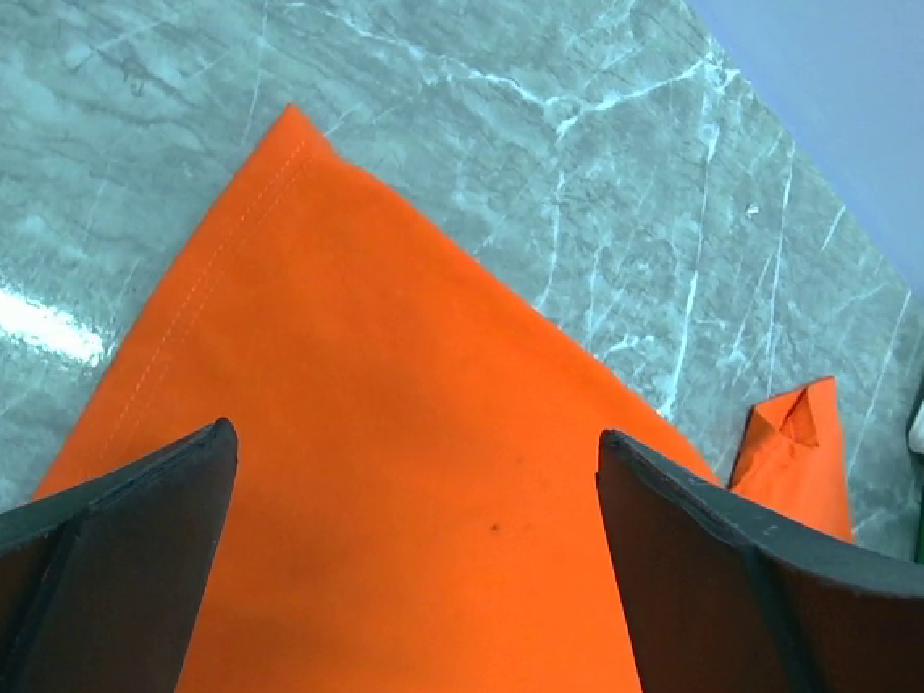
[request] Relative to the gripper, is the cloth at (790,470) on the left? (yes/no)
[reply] no
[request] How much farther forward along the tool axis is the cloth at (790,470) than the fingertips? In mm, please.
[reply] 164 mm
